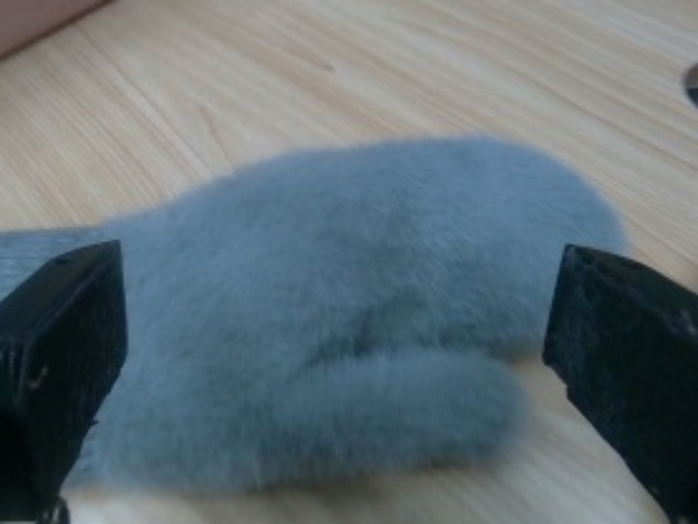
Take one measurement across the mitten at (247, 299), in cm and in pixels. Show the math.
True size ≈ 9.2 cm
Edges: (233, 175), (270, 482)
Apparent size = √((270 - 233)² + (482 - 175)²) = 309 px
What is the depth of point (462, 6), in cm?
27.5
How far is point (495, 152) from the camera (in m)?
0.18
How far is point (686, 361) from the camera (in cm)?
6.6
